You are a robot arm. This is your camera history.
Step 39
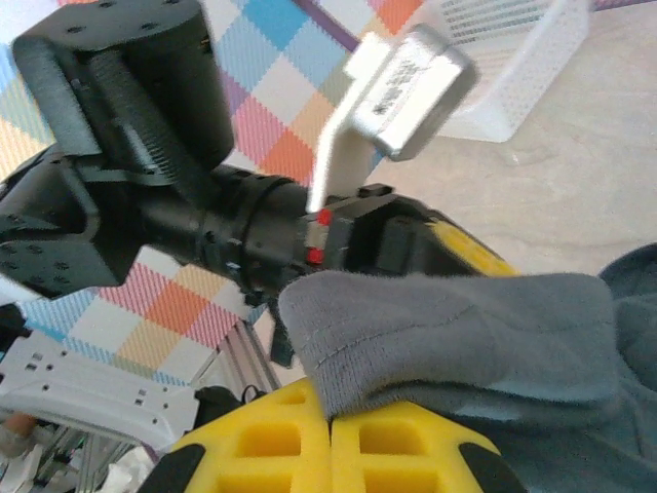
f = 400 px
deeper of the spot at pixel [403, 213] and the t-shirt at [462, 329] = spot at pixel [403, 213]
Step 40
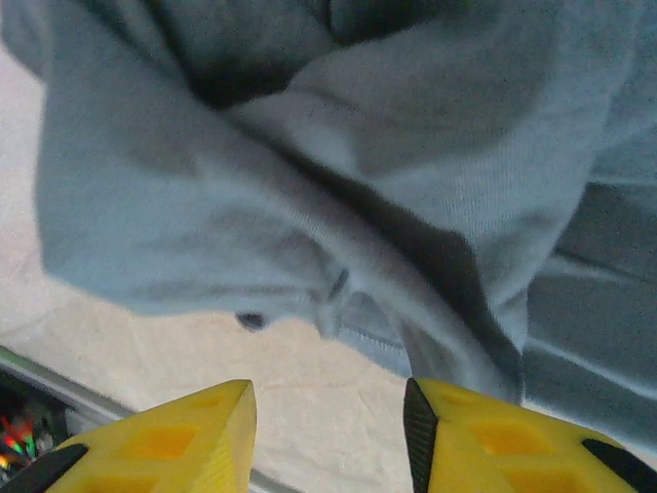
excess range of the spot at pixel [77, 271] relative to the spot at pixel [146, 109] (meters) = 0.03
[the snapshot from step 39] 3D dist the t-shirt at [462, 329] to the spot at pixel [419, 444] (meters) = 0.03
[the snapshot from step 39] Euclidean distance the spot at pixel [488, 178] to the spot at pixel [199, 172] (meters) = 0.46
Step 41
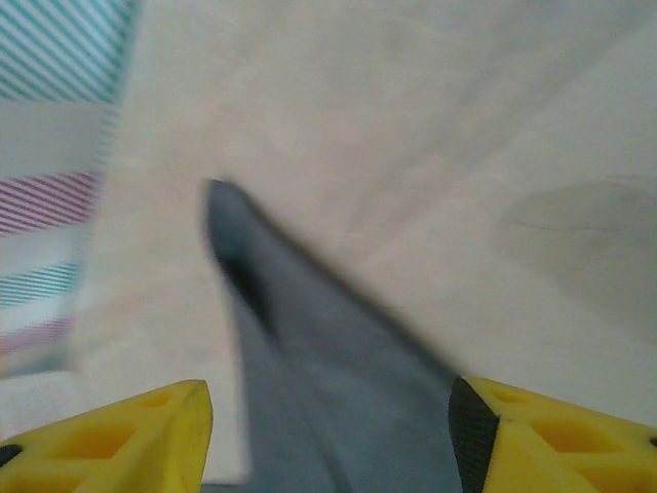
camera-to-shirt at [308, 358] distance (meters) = 0.20
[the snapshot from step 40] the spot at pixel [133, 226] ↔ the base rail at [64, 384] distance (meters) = 0.27
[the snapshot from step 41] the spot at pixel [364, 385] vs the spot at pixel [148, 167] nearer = spot at pixel [364, 385]
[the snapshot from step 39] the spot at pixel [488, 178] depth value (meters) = 0.53
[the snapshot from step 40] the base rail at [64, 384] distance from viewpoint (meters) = 0.30
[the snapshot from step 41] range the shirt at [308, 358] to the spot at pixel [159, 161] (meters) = 0.16
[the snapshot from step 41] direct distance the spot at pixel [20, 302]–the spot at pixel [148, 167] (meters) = 0.39
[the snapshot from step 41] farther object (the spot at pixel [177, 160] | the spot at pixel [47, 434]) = spot at pixel [177, 160]
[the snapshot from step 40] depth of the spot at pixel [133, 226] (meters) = 0.10
